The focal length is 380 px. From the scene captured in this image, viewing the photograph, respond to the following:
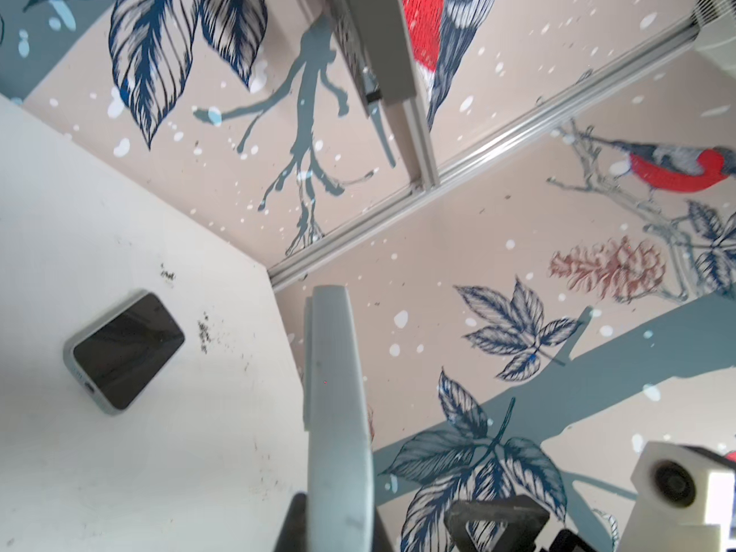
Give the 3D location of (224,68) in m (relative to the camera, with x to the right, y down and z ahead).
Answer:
(-0.188, -0.252, 0.491)

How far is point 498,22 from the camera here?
63.1 cm

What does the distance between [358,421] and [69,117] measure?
0.554 m

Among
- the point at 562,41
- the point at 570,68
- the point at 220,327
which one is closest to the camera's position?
the point at 220,327

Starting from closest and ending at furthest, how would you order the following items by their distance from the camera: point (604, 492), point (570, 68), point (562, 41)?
point (604, 492), point (562, 41), point (570, 68)

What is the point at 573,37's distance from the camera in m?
0.723

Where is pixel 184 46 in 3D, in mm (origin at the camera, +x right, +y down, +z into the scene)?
(-221, -257, 449)

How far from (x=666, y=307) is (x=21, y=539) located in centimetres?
84.3

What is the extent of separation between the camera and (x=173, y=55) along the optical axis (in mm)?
450

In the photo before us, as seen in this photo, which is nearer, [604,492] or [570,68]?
[604,492]

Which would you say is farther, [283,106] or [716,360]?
[716,360]

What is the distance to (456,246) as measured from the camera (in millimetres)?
815

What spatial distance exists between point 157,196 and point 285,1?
33.0 cm

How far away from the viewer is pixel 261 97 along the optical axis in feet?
1.801

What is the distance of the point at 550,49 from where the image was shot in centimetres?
72.2

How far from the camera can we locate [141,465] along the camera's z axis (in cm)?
33.1

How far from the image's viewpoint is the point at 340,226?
2.895ft

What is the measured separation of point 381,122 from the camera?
692 mm

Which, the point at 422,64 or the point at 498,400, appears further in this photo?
the point at 498,400

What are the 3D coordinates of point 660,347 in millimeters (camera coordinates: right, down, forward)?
(460, 108, 655)

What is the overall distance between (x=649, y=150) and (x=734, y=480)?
2.352 feet

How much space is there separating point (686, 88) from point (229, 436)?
966 mm

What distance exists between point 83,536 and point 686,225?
2.949ft
